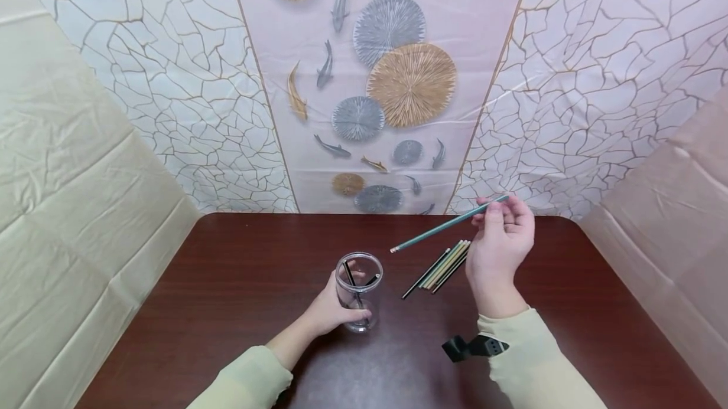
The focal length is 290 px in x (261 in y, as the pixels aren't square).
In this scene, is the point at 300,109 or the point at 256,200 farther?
the point at 256,200

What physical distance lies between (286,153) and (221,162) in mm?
150

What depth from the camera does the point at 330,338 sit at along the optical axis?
520mm

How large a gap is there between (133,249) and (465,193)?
0.724 m

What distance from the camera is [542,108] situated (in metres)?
0.533

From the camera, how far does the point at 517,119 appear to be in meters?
0.538

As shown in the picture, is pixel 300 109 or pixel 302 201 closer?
pixel 300 109

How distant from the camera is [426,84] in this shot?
0.488 metres

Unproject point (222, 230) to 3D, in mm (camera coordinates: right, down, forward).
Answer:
(-372, 75, 748)

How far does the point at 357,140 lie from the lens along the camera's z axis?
57.6 centimetres

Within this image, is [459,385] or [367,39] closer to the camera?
[367,39]

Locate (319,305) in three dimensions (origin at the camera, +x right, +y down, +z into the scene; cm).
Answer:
(-7.2, 18.1, 46.3)

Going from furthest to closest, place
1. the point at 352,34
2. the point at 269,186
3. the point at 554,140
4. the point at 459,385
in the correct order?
the point at 269,186 → the point at 554,140 → the point at 459,385 → the point at 352,34

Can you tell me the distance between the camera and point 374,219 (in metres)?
0.796

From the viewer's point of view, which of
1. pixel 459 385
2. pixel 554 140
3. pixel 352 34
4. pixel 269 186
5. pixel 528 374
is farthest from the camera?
pixel 269 186

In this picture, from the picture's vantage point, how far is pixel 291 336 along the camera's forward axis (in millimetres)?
418

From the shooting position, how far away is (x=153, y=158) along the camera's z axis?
0.598m

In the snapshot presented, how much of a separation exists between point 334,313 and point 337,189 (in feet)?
1.093

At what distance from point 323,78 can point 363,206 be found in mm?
370

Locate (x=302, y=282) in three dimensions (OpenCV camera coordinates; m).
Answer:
(-0.137, 0.192, 0.631)

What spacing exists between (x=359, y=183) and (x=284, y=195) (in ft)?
0.644

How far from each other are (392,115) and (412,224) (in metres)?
0.352

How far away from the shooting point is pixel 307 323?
1.459 feet
